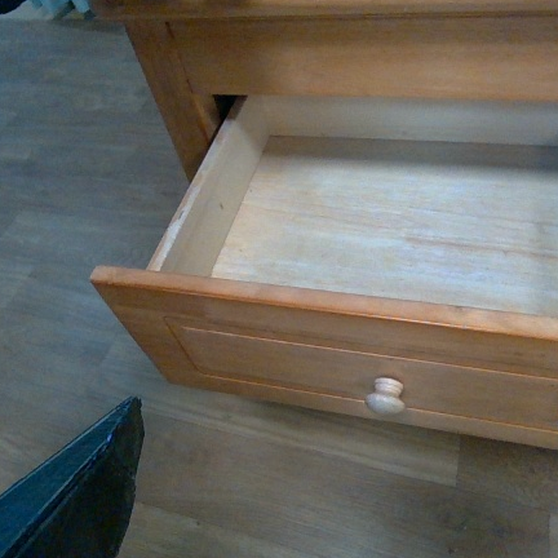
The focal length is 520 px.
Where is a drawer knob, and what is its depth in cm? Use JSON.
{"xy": [382, 402], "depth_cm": 31.4}
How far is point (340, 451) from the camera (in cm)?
62.7
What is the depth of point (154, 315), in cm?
32.5
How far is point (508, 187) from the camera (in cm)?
43.9
